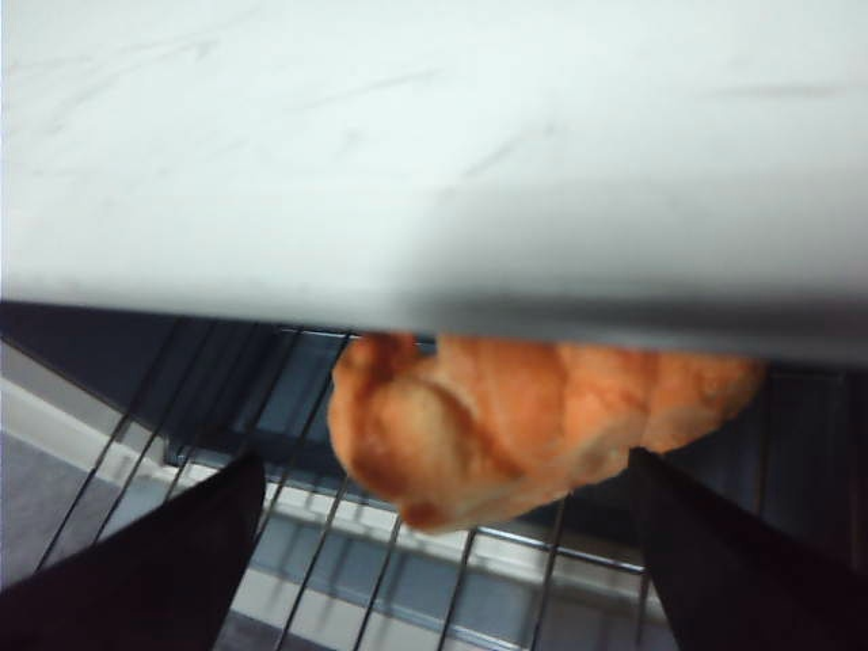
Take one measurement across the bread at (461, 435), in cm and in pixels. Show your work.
Physical size ~ 8.4 cm
Edges: (328, 427), (675, 449)
Apparent size = sqrt((675 - 328)**2 + (449 - 427)**2) = 348 px
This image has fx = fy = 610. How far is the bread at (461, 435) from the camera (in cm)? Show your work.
Depth = focal length * physical size / apparent size = 610 * 8.4 / 348 = 14.7 cm
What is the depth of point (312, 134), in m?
0.073
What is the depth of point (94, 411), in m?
0.240
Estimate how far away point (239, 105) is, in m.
0.084
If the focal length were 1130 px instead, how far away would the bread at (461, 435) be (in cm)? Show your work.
Depth = focal length * physical size / apparent size = 1130 * 8.4 / 348 = 27.3 cm
